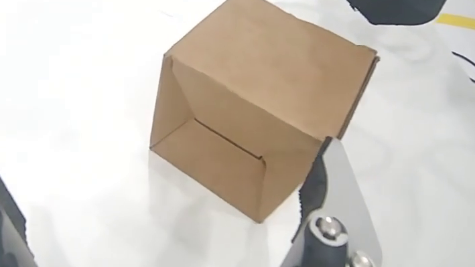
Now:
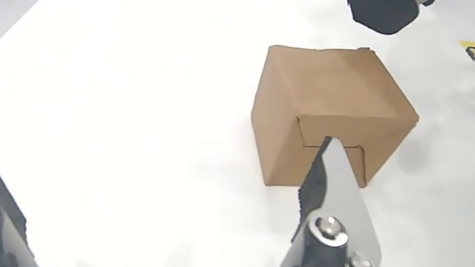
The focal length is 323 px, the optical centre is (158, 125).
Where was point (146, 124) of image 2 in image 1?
[62, 82]
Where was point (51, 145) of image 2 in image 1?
out of view
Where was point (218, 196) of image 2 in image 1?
[155, 175]
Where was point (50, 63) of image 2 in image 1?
out of view
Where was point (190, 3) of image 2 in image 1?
out of view
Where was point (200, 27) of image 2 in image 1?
out of view
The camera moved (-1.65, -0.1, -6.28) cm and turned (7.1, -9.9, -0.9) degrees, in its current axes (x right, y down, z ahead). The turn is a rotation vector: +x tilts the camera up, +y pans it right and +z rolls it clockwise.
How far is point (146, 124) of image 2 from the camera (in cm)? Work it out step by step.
In image 1: (62, 82)
Lens distortion: small
Corrected for the turn = (62, 82) rotated by (-7.1, 9.9, 0.9) degrees = (121, 122)
Shift in x = 121 − 146 = -25 px
Pixels from centre = 121 − 158 = -37 px
Depth = (focal length × move right − pixels from centre × move ahead) ÷ shift = (323 × (-1.65) − (-37) × (-6.28)) ÷ (-25) = (-532.95 − 232.36) ÷ (-25) = -765.31 ÷ (-25) = 30.6 cm
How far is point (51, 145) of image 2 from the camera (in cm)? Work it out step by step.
In image 1: out of view, so can't triangulate
Depth ≈ 28.9 cm
